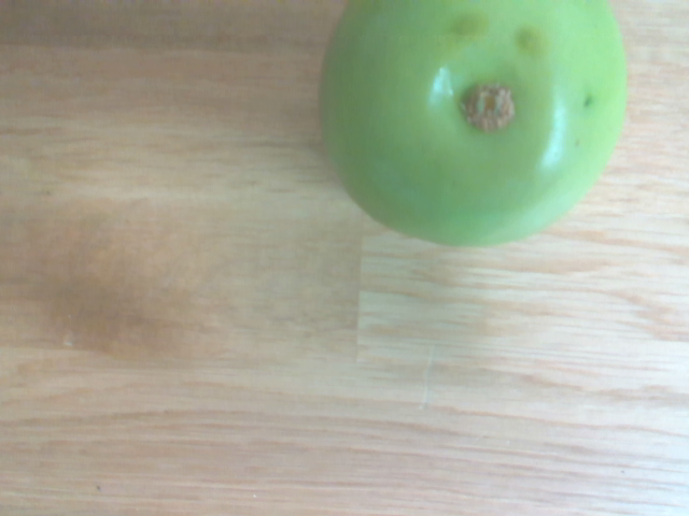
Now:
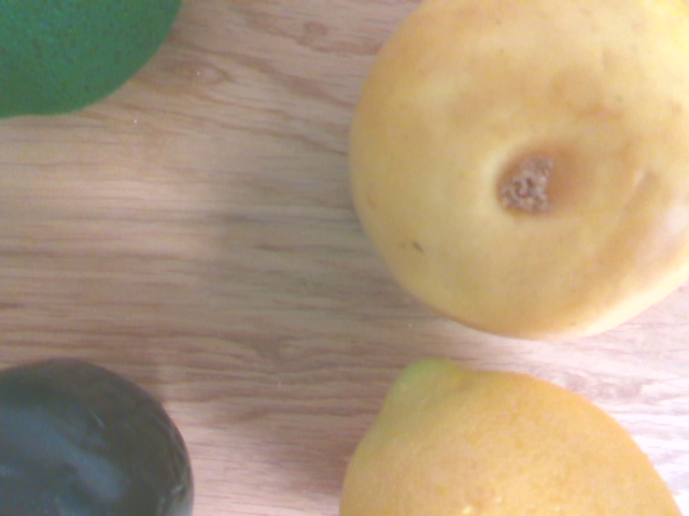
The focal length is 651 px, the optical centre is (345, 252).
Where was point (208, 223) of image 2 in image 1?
out of view
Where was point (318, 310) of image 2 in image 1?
out of view
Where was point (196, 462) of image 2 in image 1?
out of view
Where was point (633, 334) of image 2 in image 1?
out of view
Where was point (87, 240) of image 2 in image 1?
out of view
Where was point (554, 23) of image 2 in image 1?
out of view
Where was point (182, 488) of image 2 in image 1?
out of view
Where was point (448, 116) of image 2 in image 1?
out of view
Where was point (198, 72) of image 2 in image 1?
out of view
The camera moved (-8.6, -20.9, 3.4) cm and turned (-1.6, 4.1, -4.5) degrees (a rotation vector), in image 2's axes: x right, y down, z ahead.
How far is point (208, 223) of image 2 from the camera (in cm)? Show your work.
Same point in image 1: out of view, so can't triangulate
Depth: about 17.1 cm
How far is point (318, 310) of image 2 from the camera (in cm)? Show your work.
Same point in image 1: out of view, so can't triangulate
Depth: about 17.2 cm
